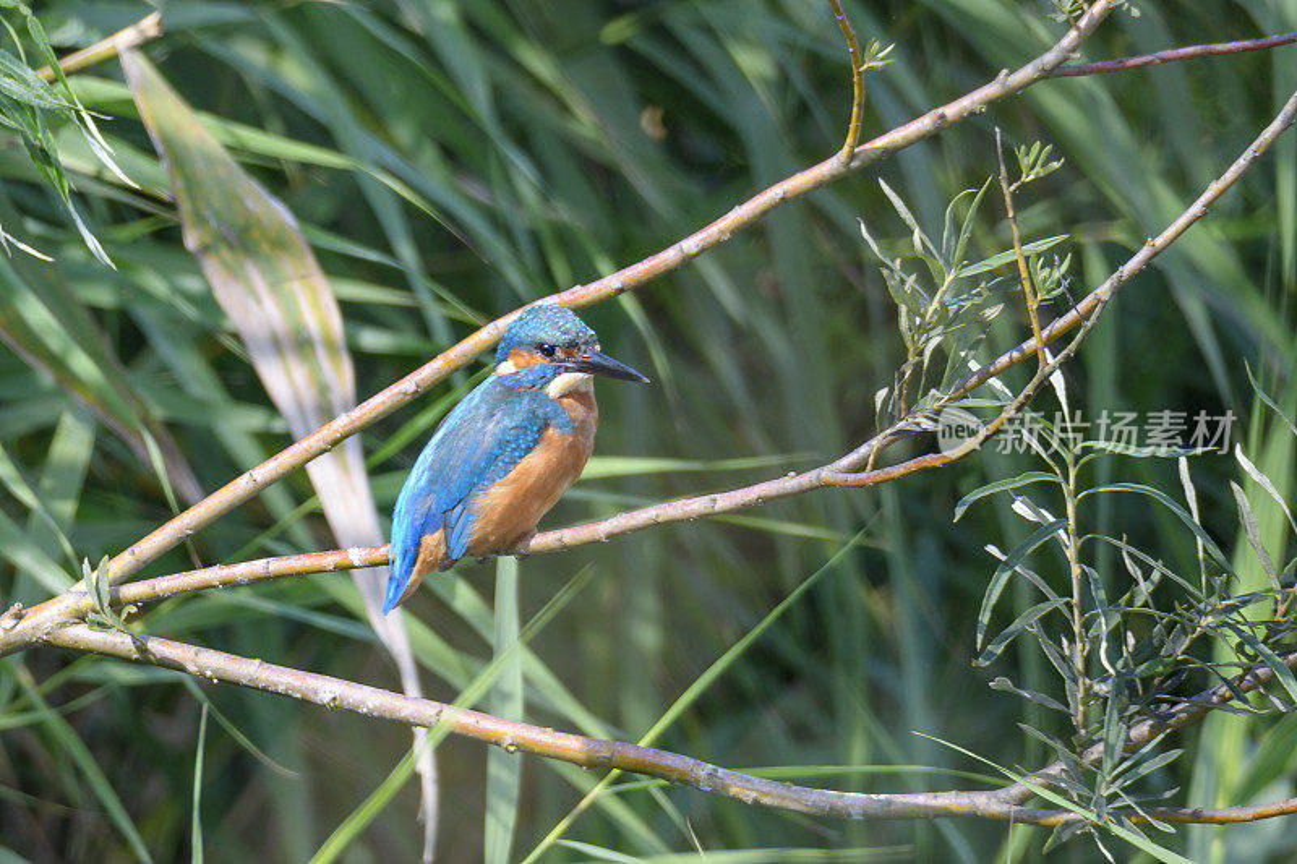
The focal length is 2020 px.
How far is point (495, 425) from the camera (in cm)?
88.9
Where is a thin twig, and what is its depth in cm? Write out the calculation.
Location: (1020, 253)
Opposite edges: (996, 127), (1043, 365)
Size in the image = √((1043 − 996)² + (365 − 127)²) = 243 px
Physical size ≈ 8.5 cm
Depth = focal length × physical size / size in the image = 2020 × 8.5 / 243 = 70.7 cm
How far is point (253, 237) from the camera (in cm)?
92.5
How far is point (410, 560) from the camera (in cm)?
83.5
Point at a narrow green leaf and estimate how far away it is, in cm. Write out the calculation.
Location: (1010, 571)
Opposite edges: (978, 647), (1056, 519)
Size in the image = √((1056 − 978)² + (647 − 519)²) = 150 px
Physical size ≈ 5.4 cm
Depth = focal length × physical size / size in the image = 2020 × 5.4 / 150 = 72.7 cm
